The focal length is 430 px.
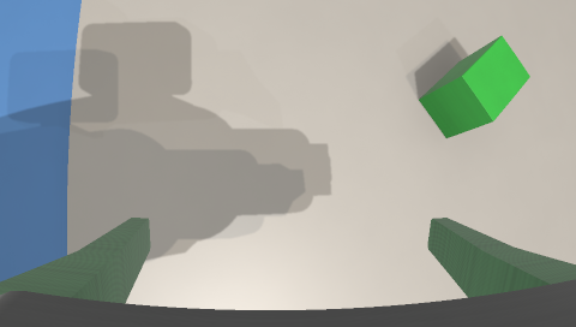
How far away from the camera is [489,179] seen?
285 mm

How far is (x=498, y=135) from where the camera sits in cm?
29.3

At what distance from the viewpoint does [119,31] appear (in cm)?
23.5

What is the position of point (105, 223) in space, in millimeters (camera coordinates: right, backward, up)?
(-98, -219, -34)

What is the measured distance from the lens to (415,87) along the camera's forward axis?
0.917 ft

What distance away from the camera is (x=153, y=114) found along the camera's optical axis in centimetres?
23.4

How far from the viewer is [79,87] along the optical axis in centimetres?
22.5

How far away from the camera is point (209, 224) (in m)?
0.23

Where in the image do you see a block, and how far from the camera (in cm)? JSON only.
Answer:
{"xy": [475, 89], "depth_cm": 23.1}

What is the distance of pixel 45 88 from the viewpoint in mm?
221

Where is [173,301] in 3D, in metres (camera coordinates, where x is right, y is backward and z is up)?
(-0.061, -0.223, -0.076)
